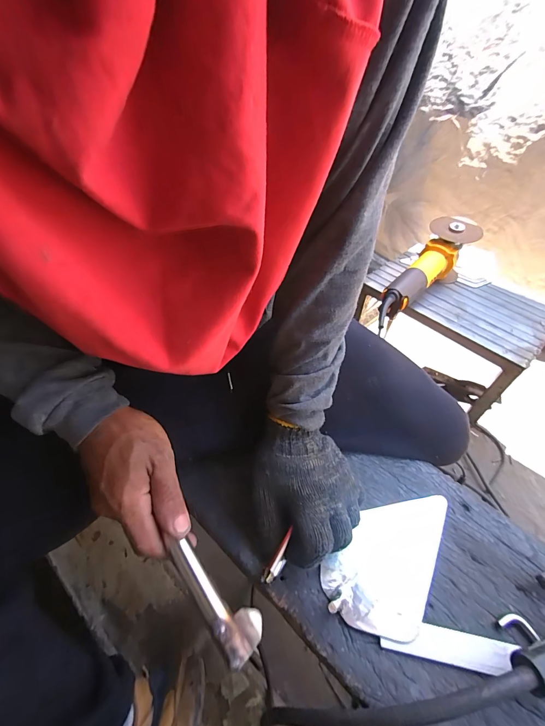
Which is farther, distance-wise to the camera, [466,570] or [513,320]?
[513,320]

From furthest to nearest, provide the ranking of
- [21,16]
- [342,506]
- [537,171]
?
[537,171] → [342,506] → [21,16]

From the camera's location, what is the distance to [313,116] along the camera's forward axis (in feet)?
0.541

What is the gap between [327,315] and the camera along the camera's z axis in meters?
0.302

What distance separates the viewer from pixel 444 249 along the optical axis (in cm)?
65.8

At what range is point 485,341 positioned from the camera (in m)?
0.573

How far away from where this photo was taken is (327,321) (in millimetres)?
304

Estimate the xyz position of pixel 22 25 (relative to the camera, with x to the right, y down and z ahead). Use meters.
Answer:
(-0.086, -0.116, 0.110)

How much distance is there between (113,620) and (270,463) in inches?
18.73

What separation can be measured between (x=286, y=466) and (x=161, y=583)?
1.451ft

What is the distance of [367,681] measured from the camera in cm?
28.4

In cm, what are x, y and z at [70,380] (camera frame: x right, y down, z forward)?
(-16.8, 1.4, 26.5)

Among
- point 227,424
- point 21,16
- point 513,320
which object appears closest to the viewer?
point 21,16

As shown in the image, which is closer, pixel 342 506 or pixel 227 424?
pixel 342 506

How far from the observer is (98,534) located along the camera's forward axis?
63.3cm

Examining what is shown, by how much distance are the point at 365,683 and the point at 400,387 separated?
0.302 metres

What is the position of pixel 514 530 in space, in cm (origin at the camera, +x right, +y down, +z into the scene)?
(28.2, 19.5, 37.0)

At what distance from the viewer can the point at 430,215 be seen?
1.062 meters

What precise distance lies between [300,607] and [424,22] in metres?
0.457

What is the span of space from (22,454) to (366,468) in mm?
477

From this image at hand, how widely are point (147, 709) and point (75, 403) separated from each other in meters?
0.446

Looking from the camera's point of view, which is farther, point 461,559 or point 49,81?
point 461,559

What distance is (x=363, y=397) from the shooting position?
41.4cm
